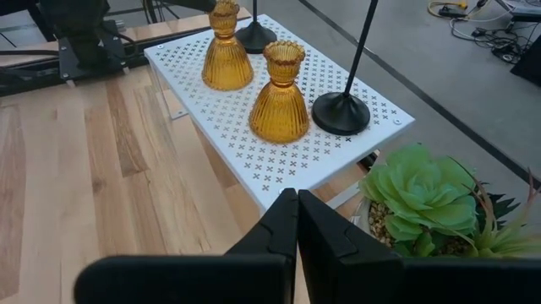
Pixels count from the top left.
Camera-to-spot at pixel (473,27) range in mm? Tell me briefly. Answer: Around 2656 millimetres.
farther from camera: the spot at pixel (385,256) than the spot at pixel (55,70)? Yes or no? Answer: No
What depth would a depth sensor at the camera report for the spot at pixel (450,35) in mm? Answer in a sentence. Answer: The camera is 2544 millimetres from the spot at pixel (450,35).
